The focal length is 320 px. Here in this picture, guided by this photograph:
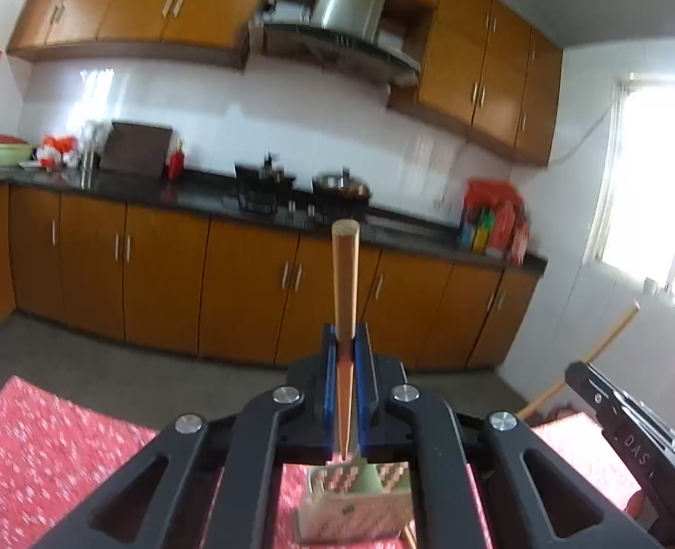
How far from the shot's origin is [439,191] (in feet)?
6.536

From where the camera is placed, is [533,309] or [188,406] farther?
[533,309]

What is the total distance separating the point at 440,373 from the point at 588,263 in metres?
1.140

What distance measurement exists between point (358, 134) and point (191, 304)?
4.282 ft

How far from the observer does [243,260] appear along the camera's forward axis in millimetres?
1275

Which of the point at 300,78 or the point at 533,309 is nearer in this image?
the point at 300,78

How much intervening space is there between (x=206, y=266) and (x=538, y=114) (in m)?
2.149

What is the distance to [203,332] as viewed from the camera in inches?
53.10

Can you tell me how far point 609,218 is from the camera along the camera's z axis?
53.47 inches

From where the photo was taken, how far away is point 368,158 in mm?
1808

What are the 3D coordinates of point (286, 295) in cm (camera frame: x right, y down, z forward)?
(-22.3, 9.3, 137.8)

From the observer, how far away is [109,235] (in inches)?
42.68

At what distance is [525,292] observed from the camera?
1754 millimetres

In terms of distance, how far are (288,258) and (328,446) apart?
1.272 metres

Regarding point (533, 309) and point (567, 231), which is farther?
point (533, 309)

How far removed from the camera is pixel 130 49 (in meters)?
1.071

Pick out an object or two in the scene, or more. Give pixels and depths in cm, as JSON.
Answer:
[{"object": "wooden chopstick", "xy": [345, 280], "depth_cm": 9.5}, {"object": "pale green perforated utensil holder", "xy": [354, 507], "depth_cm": 22.6}]

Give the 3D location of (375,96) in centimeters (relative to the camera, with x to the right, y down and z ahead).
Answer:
(22.3, -106.3, 168.1)
